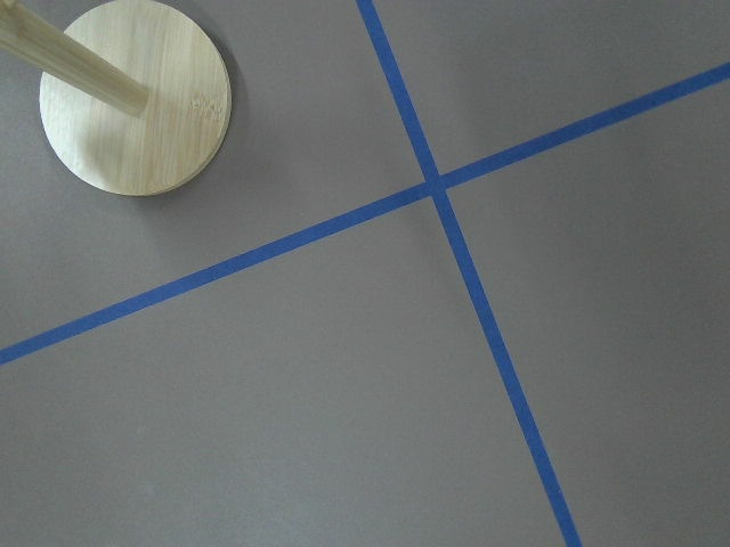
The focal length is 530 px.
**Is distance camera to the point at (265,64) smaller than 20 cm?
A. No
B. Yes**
A. No

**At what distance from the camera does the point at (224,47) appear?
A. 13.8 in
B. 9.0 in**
A. 13.8 in

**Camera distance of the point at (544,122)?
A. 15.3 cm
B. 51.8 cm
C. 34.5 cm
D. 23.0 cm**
C. 34.5 cm

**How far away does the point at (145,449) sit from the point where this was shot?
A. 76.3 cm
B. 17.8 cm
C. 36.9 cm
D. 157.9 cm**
C. 36.9 cm

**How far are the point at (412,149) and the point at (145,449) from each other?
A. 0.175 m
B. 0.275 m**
B. 0.275 m

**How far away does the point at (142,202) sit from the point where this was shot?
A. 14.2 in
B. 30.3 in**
A. 14.2 in

